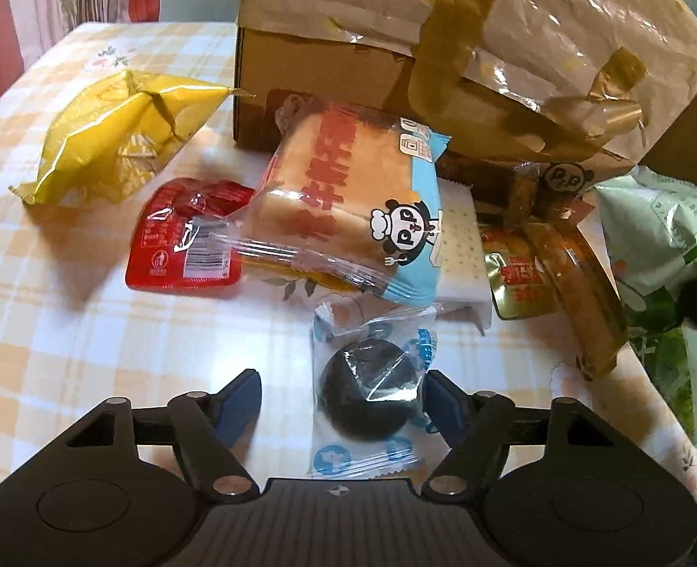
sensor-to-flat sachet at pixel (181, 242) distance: 17.2 cm
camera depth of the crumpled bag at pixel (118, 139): 13.1 cm
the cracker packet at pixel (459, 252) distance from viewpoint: 19.6 cm
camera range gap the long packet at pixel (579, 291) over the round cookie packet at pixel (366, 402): 6.7 cm
